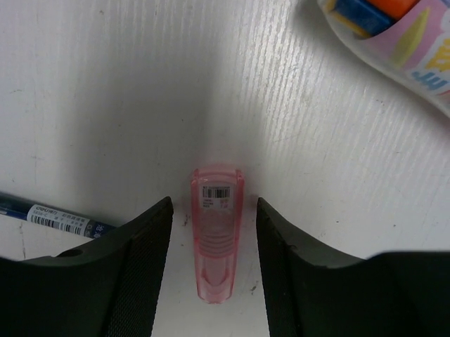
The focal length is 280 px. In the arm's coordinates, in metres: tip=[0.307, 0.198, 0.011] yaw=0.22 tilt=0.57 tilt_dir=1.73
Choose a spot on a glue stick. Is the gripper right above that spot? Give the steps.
Glue stick: pixel (216, 235)
Going straight down, the gripper lands at: (213, 203)
Offset right in the picture ≈ 0.001 m
Offset up in the picture ≈ -0.013 m
Picture right, in the arm's axes = (cos(yaw), sin(yaw)) = (cos(0.22), sin(0.22)) = (0.976, 0.218)
Picture up, in the arm's axes = (-sin(yaw), cos(yaw)) = (-0.218, 0.976)
Move = offset right * picture right + offset up * picture up = 0.001 * (0.976, 0.218) + (-0.013) * (-0.218, 0.976) = (0.004, -0.012) m
New position = tip + move = (0.307, 0.198) + (0.004, -0.012) = (0.311, 0.186) m
Distance to move = sqrt(0.004^2 + (-0.012)^2) = 0.013 m
Lined up (within 0.02 m)? 0.013 < 0.02, so yes
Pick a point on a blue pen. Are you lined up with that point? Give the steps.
Blue pen: pixel (56, 217)
Going straight down, the gripper lands at: (213, 203)
Offset right in the picture ≈ -0.083 m
Offset up in the picture ≈ -0.006 m
Picture right, in the arm's axes = (cos(yaw), sin(yaw)) = (cos(0.22), sin(0.22)) = (0.976, 0.218)
Picture up, in the arm's axes = (-sin(yaw), cos(yaw)) = (-0.218, 0.976)
Move = offset right * picture right + offset up * picture up = -0.083 * (0.976, 0.218) + (-0.006) * (-0.218, 0.976) = (-0.080, -0.024) m
New position = tip + move = (0.307, 0.198) + (-0.080, -0.024) = (0.227, 0.174) m
Distance to move = sqrt((-0.080)^2 + (-0.024)^2) = 0.084 m
Lined up (within 0.02 m)? 0.084 >= 0.02, so no
